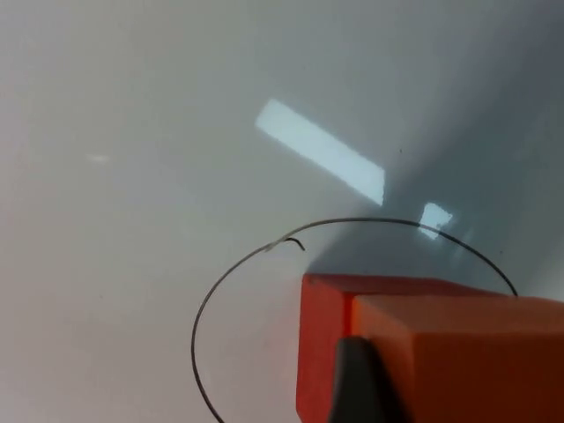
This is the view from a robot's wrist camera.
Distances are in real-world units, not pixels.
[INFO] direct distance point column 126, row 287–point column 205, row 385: 4.3 cm
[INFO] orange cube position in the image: column 458, row 353
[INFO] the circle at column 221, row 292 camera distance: 18.6 cm
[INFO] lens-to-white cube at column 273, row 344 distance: No white cube in this image
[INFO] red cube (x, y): column 319, row 345
